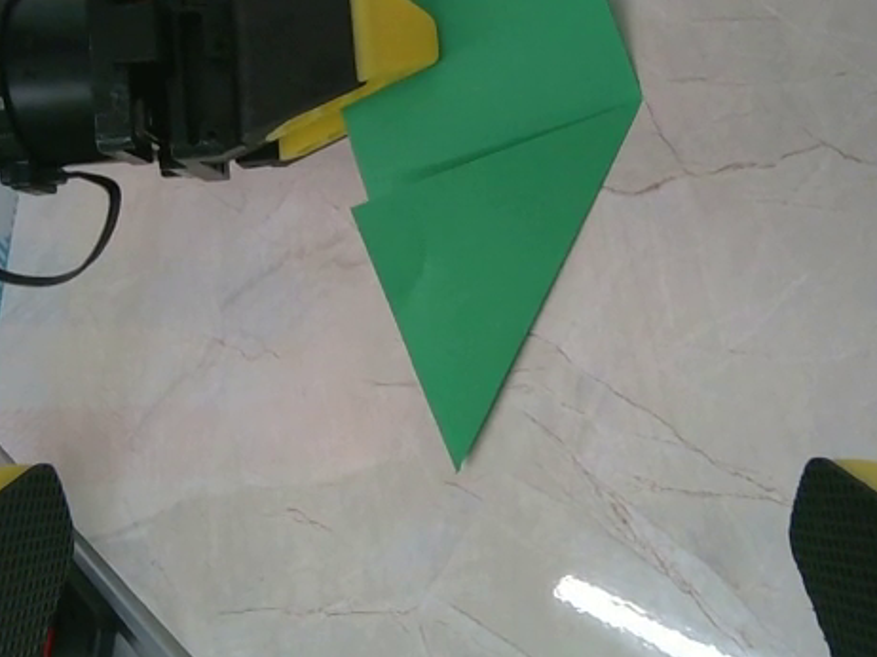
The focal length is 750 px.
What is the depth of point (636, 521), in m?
0.203
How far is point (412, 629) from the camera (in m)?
0.257
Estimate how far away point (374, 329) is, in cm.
29.4
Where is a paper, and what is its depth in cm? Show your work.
Position in the image: (485, 154)
Opposite edges: (369, 191), (637, 89)
Size in the image = √((637 − 369)² + (191 − 89)²) = 287 px
Actual size ≈ 9.9 cm
Depth = focal length × actual size / size in the image = 750 × 9.9 / 287 = 25.9 cm
